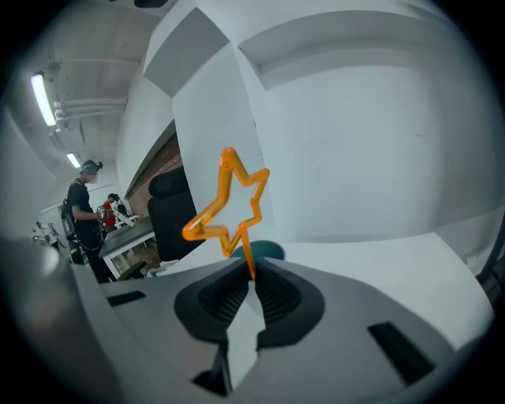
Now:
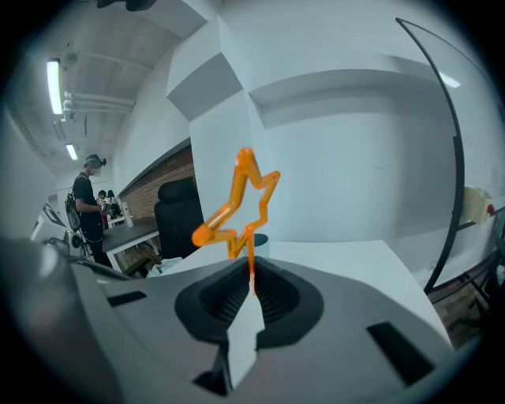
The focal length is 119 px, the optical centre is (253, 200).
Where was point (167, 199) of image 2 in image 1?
[159, 194]
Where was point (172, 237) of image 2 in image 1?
[169, 236]
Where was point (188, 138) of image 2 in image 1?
[172, 120]
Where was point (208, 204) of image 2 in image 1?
[200, 195]
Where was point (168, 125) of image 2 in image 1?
[155, 111]
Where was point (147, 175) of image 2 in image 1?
[146, 172]
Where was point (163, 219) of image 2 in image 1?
[158, 217]
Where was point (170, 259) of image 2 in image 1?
[167, 262]
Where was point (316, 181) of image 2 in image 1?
[344, 154]
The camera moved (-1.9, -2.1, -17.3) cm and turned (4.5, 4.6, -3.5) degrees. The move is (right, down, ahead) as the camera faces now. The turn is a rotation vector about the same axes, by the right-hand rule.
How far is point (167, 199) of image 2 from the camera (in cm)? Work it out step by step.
In image 1: (159, 194)
Lens distortion: too large to triangulate
Depth by eye ≈ 80.5 cm
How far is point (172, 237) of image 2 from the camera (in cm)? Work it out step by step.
In image 1: (169, 236)
Lens distortion: too large to triangulate
Depth by eye ≈ 78.1 cm
